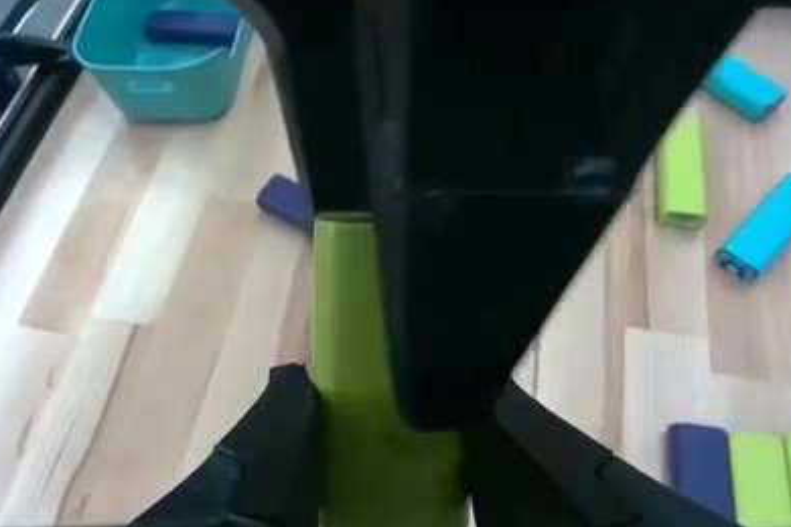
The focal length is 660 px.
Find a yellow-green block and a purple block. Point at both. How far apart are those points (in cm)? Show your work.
Yellow-green block: at (761, 471), depth ~ 30.3 cm
Purple block: at (696, 442), depth ~ 31.3 cm
Gap across the image ~ 2.8 cm
Depth gap = 31.3 - 30.3 = 1.0 cm
Distance = sqrt(gap across the image**2 + depth gap**2) = sqrt(2.8**2 + 1.0**2) = 3.0 cm
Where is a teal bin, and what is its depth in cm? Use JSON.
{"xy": [169, 84], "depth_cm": 43.1}
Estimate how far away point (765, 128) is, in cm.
42.0
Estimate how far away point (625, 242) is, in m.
0.388
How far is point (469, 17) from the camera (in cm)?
5.9
